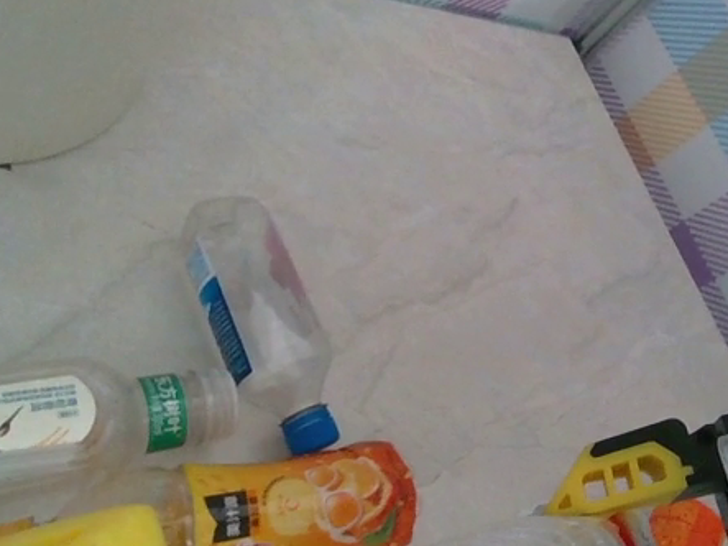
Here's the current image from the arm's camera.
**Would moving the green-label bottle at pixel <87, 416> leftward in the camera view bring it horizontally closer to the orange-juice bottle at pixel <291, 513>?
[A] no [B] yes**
[A]

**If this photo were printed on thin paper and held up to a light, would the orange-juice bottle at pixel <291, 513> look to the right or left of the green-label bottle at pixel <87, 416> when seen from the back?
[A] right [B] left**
[B]

